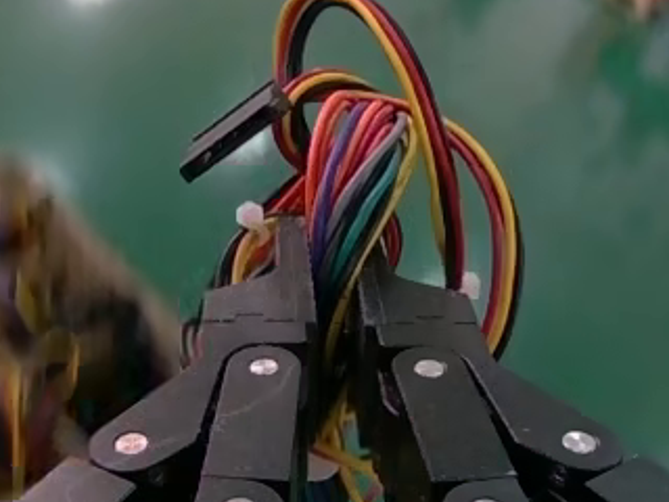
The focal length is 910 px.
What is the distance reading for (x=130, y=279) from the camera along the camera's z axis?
610 millimetres

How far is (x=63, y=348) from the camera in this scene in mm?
547

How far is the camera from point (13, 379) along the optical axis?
0.510 metres

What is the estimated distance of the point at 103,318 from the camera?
0.588m

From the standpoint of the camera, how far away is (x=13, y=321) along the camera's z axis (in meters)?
0.568
